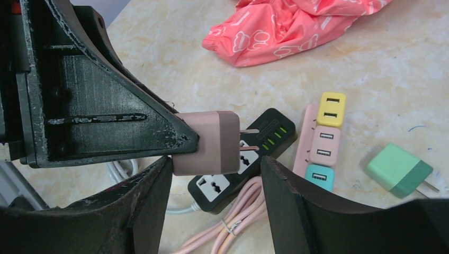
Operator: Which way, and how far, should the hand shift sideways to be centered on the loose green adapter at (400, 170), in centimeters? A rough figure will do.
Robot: 19 centimeters to the right
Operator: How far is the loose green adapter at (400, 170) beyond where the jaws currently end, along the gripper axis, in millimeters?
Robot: About 37 millimeters
